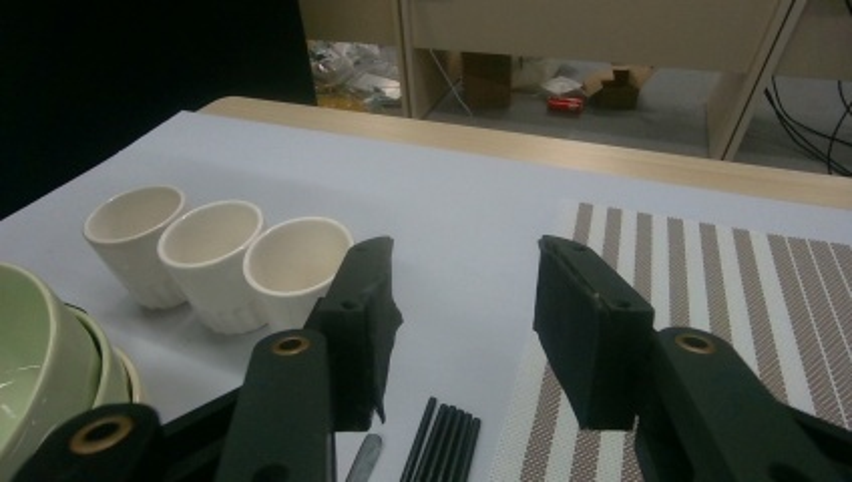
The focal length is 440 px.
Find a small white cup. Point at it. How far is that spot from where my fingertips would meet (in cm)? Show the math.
Where the fingertips would meet: pixel (460, 267), depth: about 11.2 cm
Small white cup: pixel (205, 242), depth: about 28.7 cm
Forward = object depth - fingertip depth = 28.7 - 11.2 = 17.5 cm
Right of the fingertips: about -15.4 cm
Down from the fingertips: about -0.7 cm
Total distance = sqrt(forward^2 + right^2 + down^2) = sqrt(17.5^2 + (-15.4)^2 + (-0.7)^2) = 23.3 cm
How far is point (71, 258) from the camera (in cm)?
36.4
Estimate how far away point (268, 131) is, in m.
0.509
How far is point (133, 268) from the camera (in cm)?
28.0
